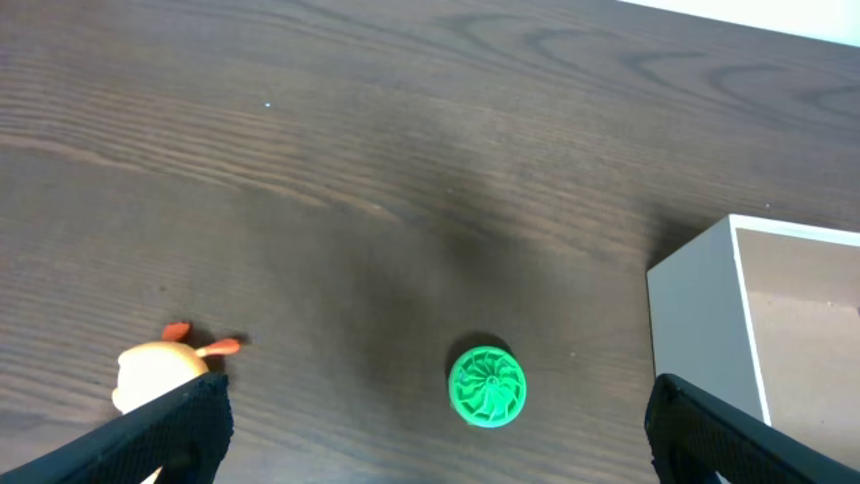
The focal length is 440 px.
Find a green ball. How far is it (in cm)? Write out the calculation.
Location: (488, 377)
Opposite edges: (487, 346), (487, 426)
Apparent span = 426 − 346 = 80 px
Actual span ≈ 5.1 cm
Depth = focal length × actual span / apparent span = 440 × 5.1 / 80 = 28.1 cm
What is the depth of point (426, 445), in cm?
29.3
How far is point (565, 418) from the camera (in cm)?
30.8
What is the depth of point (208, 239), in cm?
34.2
